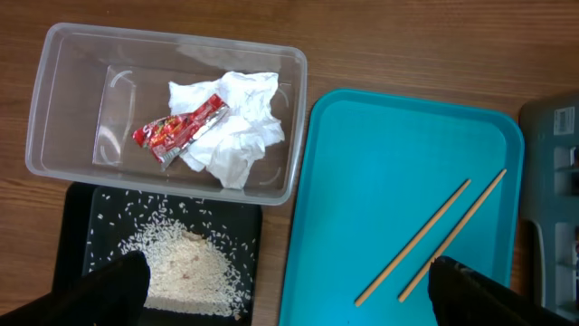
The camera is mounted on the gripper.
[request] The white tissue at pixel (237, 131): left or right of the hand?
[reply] left
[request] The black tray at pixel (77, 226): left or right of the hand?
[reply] left
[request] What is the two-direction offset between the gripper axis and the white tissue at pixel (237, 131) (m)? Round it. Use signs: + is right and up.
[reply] [-0.07, -0.07]
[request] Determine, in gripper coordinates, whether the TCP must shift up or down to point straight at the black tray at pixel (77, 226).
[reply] down
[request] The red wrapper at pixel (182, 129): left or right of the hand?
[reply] left
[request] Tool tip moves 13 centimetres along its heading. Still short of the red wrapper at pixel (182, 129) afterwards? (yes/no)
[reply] yes
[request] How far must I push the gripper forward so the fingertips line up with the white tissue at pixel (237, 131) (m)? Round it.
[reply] 0.32
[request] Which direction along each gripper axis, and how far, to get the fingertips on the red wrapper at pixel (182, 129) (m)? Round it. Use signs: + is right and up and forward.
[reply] [-0.15, -0.06, 0.31]
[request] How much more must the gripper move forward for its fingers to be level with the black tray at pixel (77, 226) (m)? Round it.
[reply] 0.26
